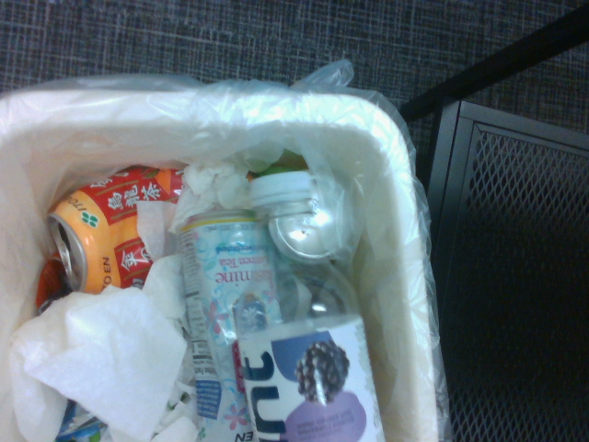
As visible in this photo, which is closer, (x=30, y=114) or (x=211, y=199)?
(x=30, y=114)

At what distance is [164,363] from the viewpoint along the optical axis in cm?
30.3

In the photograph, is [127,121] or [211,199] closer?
[127,121]

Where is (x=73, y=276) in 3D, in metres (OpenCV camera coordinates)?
(-0.131, 0.036, 0.331)

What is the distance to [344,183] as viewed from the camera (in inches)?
12.04

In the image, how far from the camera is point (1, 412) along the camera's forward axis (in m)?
0.27

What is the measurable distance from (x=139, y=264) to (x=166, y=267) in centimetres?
1.7

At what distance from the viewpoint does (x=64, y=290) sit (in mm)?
347

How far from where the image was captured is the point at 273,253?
31.6 centimetres

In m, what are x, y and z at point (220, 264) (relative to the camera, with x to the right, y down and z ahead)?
(-0.042, 0.027, 0.308)

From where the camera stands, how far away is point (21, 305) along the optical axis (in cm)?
29.5

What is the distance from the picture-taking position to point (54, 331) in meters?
0.28

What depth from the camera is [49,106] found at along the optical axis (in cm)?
24.4

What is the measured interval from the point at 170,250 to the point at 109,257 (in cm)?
3.7

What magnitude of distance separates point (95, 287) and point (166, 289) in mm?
40

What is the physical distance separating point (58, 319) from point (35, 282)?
0.04m
